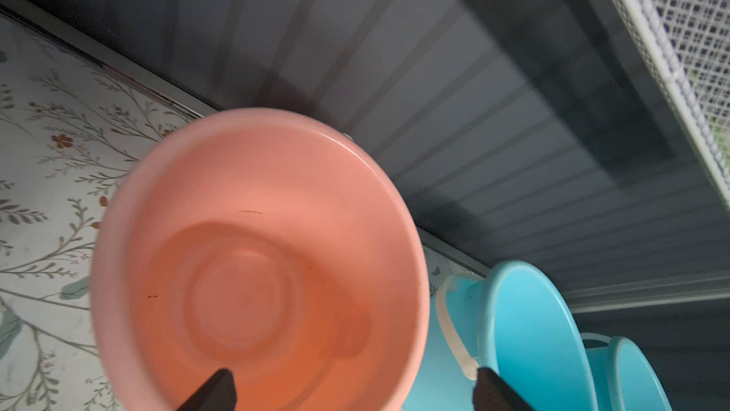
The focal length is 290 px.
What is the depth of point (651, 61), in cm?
15.0
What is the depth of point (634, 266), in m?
0.549
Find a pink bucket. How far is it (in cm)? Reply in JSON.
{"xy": [252, 178], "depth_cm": 25.8}
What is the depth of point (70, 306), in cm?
24.6
